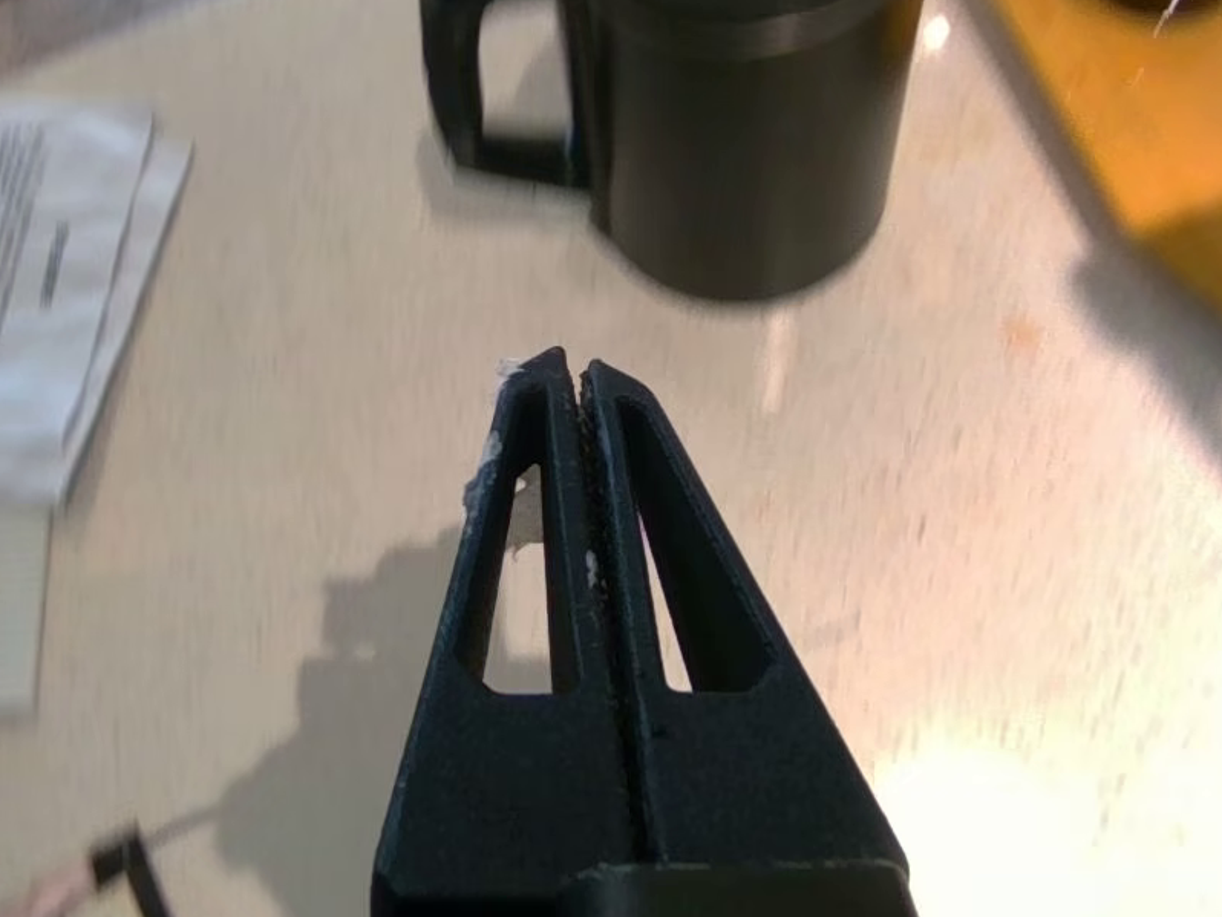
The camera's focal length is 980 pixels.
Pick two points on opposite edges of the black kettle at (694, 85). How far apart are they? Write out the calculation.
Physical size ≈ 17.2 cm
Edge pixels: (426, 85), (905, 85)
Apparent size = 905 - 426 = 479 px
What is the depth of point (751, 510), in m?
0.423
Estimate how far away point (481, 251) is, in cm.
49.5
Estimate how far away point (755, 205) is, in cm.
37.8
